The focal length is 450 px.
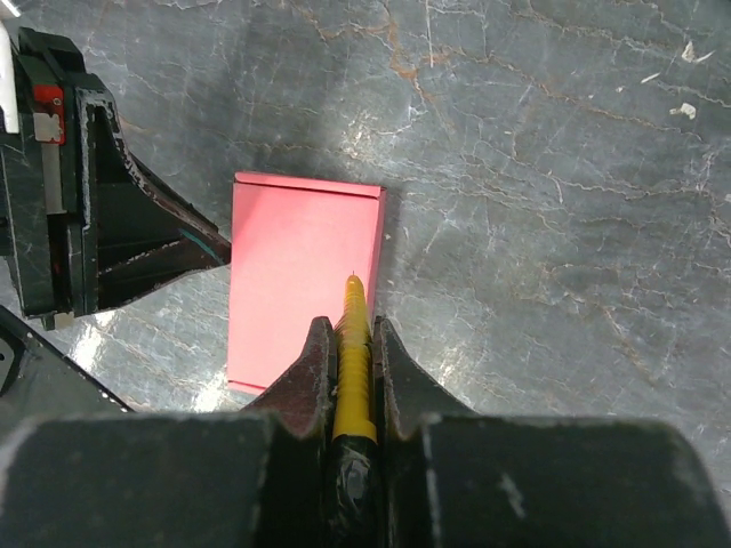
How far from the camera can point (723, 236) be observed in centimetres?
21.4

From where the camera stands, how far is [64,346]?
1.093ft

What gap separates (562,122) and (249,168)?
17.4cm

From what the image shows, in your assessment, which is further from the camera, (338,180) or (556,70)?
(338,180)

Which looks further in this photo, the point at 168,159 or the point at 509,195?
the point at 168,159

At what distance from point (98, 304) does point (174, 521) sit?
196 mm

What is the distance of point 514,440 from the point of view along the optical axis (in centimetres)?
3.3

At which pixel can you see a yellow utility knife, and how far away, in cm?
(355, 365), 11.2 cm

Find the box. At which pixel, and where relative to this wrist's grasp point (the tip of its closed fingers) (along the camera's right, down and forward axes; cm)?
(291, 274), offset (-3.7, -1.8, 9.5)

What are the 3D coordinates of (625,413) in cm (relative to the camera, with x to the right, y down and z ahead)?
(14.3, 7.6, 24.2)

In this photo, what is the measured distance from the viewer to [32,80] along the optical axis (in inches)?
5.47

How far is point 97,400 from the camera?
335mm

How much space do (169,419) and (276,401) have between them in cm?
5.0

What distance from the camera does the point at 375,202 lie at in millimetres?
226

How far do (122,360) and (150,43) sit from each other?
0.214 m

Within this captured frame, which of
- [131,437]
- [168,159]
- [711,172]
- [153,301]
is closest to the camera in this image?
[131,437]

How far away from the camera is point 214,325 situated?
296 millimetres

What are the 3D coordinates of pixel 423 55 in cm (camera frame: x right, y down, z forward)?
(3.1, -11.4, 23.0)

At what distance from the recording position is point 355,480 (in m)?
0.078
